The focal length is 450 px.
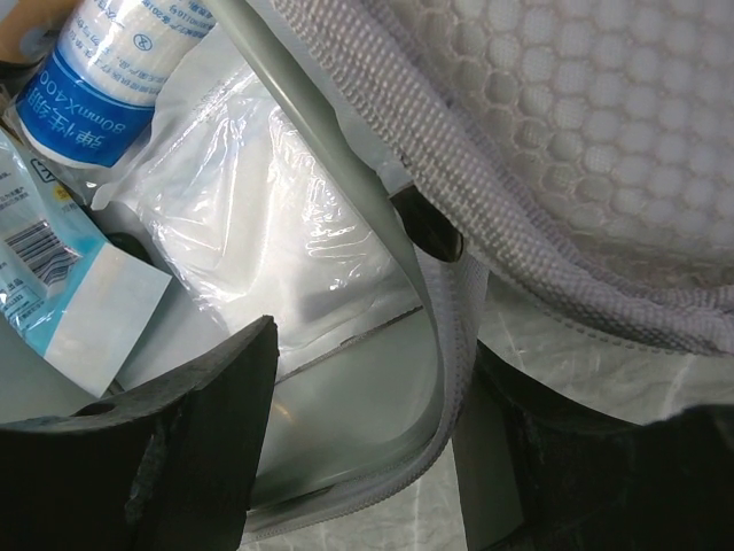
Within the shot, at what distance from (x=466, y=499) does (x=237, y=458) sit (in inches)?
2.12

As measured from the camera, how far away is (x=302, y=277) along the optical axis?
5.73 inches

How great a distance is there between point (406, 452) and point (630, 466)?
0.238 feet

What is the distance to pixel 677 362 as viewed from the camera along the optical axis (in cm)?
15.1

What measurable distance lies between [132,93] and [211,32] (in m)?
0.032

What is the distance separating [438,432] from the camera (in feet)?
0.335

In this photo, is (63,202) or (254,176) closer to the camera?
(254,176)

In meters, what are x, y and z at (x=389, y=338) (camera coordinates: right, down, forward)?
(0.005, 0.023, 0.164)

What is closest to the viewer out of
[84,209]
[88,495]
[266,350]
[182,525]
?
[88,495]

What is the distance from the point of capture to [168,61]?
13.1cm

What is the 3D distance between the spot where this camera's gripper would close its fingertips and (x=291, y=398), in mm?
56

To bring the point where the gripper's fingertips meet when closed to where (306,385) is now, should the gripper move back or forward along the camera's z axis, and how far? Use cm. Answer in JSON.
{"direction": "forward", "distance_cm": 3.1}

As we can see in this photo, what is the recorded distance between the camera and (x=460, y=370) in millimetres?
94

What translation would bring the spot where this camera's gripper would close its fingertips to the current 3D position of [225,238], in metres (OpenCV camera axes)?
(-0.045, -0.030, 0.003)

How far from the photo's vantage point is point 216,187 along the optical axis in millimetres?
147

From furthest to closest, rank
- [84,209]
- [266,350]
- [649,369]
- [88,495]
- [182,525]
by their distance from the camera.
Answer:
1. [84,209]
2. [649,369]
3. [266,350]
4. [182,525]
5. [88,495]

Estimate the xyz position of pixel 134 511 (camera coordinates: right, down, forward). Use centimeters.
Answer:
(-3.5, 3.4, 6.4)

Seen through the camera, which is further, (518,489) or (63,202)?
(63,202)

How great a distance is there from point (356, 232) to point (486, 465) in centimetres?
7.5

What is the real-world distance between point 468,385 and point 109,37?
0.435 feet

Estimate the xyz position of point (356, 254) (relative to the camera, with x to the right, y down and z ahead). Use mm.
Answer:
(-6, -6, 138)

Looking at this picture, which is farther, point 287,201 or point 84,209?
point 84,209

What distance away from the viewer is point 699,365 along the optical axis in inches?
5.87

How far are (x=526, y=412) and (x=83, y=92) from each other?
0.150 metres

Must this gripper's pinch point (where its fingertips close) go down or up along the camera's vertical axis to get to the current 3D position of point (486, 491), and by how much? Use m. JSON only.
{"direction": "down", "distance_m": 0.023}

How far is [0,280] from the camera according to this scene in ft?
0.555

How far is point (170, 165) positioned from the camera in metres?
0.153
